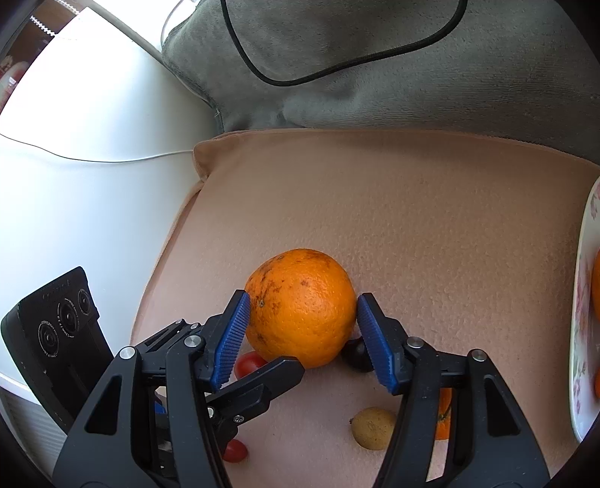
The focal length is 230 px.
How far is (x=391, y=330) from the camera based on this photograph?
8.4 cm

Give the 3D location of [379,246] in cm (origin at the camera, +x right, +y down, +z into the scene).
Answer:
(5.3, 0.2, 14.8)

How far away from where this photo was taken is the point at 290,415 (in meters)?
0.131

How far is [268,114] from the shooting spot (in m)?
0.251

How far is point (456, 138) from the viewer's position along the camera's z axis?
0.130 metres

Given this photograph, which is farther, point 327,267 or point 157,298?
point 157,298

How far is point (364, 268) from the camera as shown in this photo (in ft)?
0.488

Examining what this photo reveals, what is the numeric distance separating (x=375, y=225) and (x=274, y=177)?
12.5 centimetres

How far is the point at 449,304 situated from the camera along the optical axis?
0.110 metres

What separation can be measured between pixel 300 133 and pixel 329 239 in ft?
0.434

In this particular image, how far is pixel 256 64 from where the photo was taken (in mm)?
169

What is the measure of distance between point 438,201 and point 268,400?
6.00 inches

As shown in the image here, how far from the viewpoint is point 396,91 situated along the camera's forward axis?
0.392 ft

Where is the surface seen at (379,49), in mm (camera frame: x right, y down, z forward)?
(50, -122, 102)

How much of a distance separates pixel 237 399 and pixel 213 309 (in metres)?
0.143

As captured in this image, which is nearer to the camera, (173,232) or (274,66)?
(274,66)

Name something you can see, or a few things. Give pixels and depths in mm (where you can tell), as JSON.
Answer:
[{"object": "floral plate", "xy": [580, 320]}, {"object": "dark round fruit", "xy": [353, 356], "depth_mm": 117}, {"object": "peach cushion", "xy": [412, 210], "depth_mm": 143}, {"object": "black cable", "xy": [335, 68]}, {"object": "yellowish fruit", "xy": [373, 428], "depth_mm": 86}, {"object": "grey cushion", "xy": [374, 75], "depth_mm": 123}]

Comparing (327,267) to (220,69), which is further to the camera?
(220,69)
